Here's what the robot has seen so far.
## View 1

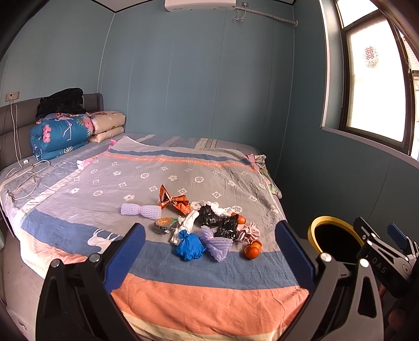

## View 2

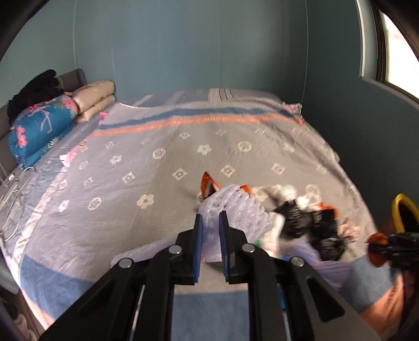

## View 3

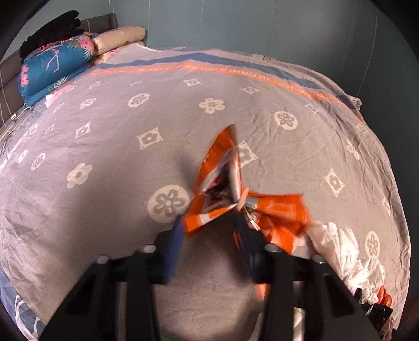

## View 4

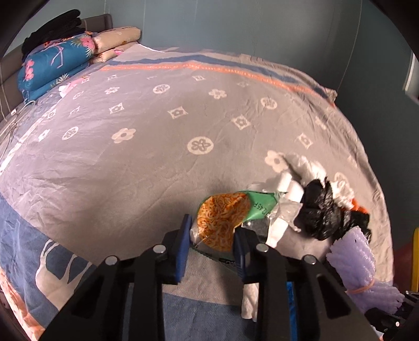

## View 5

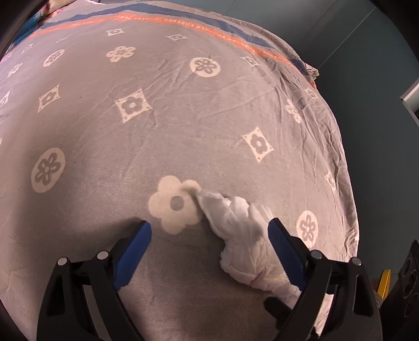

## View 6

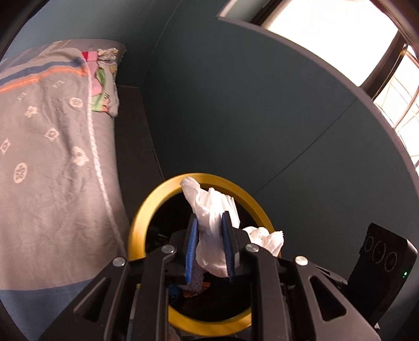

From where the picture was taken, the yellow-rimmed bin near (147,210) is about 0.20 meters away.
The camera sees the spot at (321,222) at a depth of 0.29 meters.
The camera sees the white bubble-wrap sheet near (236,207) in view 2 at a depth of 0.14 meters.
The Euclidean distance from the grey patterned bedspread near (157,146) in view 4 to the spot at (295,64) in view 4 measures 1.51 meters.
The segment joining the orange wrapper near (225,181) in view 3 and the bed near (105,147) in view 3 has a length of 0.20 meters.
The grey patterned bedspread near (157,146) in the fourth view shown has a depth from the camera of 0.25 meters.
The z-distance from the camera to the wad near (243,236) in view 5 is 0.11 meters.
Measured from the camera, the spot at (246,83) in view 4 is 0.43 meters away.
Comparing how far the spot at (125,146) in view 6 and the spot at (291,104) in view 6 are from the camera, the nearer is the spot at (291,104) in view 6.
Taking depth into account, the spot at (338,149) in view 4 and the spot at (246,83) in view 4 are 0.33 meters apart.
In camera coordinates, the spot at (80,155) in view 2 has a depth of 0.52 meters.
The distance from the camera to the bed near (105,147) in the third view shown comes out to 0.21 meters.
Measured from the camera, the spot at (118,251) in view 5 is 0.07 meters away.
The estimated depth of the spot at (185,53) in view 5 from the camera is 0.19 meters.
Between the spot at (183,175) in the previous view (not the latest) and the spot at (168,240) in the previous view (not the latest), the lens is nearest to the spot at (168,240) in the previous view (not the latest).
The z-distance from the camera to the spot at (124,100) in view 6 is 1.13 meters.
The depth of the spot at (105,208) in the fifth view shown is 0.11 meters.
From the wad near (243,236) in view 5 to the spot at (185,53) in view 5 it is 0.25 meters.
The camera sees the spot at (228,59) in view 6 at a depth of 0.46 meters.
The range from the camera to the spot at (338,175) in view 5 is 0.23 meters.
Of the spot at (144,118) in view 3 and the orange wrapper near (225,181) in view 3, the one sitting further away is the spot at (144,118) in view 3.
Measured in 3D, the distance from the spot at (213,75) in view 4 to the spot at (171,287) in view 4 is 0.55 meters.
